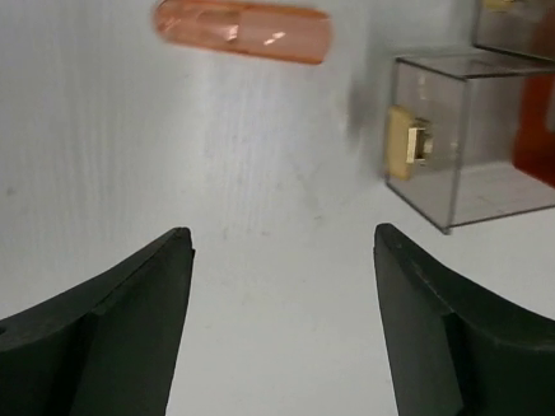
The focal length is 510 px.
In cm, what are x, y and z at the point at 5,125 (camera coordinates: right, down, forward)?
(-12.4, -3.8, 23.2)

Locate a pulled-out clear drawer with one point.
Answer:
(463, 152)

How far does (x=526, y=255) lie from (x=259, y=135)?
9.46 inches

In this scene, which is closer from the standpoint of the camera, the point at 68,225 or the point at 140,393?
the point at 140,393

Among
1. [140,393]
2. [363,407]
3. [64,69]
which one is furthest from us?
[363,407]

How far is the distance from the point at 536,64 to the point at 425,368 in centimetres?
21.8

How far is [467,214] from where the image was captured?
0.264 m

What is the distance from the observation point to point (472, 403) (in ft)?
0.217

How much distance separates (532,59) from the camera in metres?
0.252

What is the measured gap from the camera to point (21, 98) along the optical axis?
0.751ft

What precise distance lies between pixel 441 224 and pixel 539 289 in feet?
0.681

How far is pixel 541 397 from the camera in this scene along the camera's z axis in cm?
5.0

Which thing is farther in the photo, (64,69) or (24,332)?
(64,69)

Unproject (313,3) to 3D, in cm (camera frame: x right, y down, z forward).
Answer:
(1.9, -10.5, 25.1)

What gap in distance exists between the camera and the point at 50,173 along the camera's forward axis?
0.810 feet

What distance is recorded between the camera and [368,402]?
0.390 metres

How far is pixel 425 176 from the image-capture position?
256mm

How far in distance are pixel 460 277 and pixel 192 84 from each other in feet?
0.605
